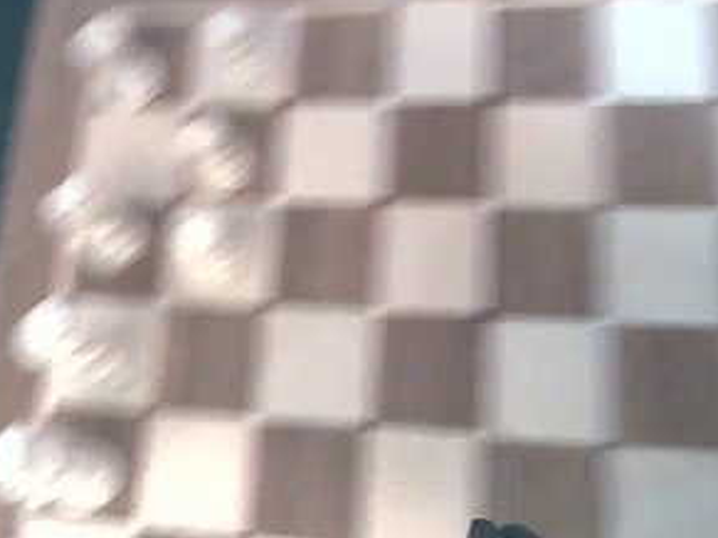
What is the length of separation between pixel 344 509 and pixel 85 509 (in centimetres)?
6.8

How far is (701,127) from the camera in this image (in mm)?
267

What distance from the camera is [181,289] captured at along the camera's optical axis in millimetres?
269

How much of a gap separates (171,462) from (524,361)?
95mm

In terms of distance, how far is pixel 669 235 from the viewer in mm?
259

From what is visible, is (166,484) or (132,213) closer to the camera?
(166,484)

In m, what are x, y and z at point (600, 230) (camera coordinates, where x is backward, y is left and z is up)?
(-0.261, -0.061, 0.010)

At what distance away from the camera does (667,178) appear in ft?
0.864

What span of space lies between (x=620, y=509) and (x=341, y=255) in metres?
0.093

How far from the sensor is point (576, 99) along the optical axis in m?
0.273

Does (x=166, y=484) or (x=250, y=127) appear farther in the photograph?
(x=250, y=127)

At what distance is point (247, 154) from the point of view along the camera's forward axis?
27.8 centimetres

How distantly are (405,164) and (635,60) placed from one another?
67 mm

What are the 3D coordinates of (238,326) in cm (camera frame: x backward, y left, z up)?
(-26.3, 3.3, -1.6)

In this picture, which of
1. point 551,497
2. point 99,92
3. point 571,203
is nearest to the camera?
point 551,497

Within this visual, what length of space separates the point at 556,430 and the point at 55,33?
0.193 metres

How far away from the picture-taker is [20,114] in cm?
29.3

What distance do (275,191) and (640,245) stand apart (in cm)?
9.7

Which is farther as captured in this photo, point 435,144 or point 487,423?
point 435,144

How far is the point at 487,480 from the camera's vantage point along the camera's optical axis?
0.804 ft

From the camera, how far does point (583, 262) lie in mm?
259

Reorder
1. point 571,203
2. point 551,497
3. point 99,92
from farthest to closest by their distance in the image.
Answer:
point 99,92, point 571,203, point 551,497

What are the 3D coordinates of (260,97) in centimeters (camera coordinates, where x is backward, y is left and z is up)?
(-28.4, 2.9, 5.1)
